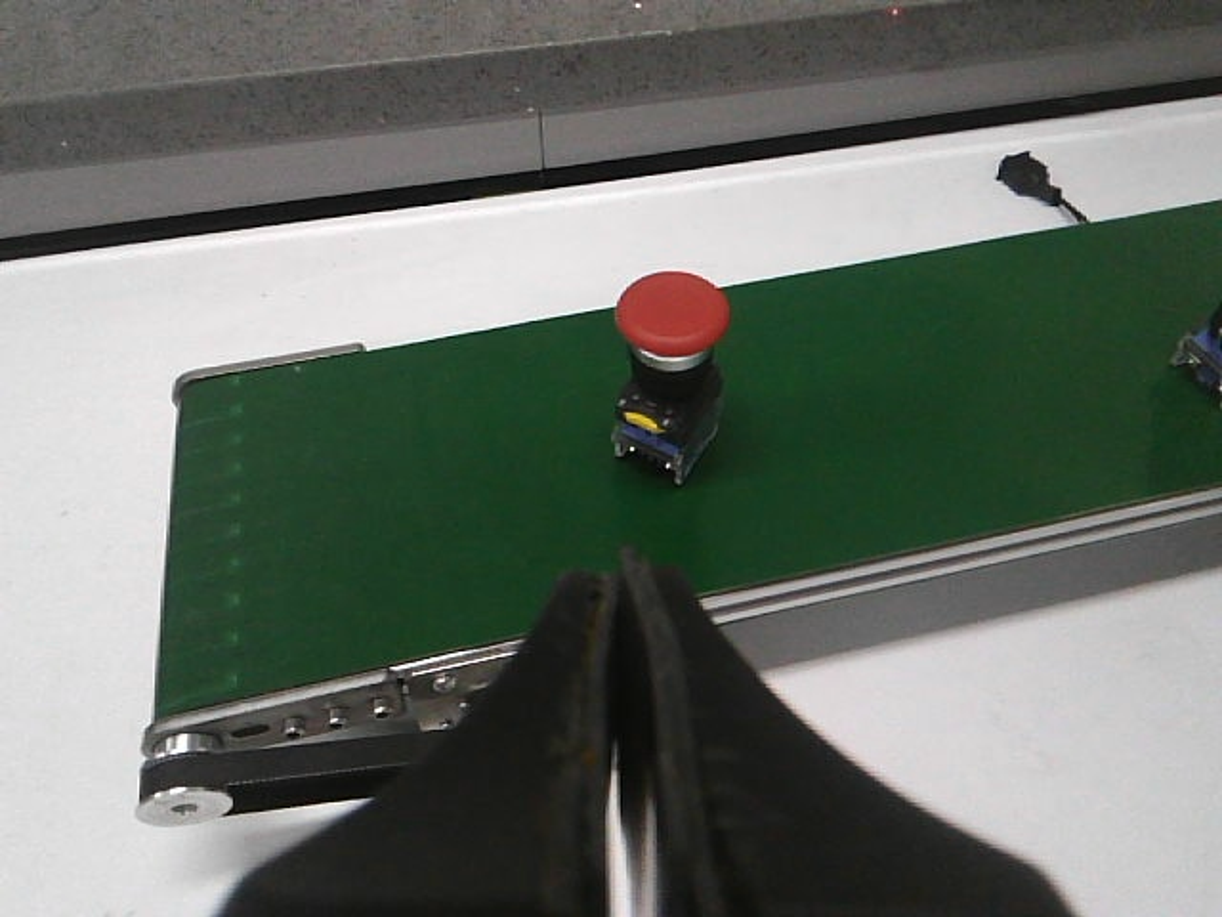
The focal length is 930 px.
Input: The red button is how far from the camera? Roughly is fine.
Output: about 0.30 metres
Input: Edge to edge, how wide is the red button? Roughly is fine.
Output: about 0.04 metres
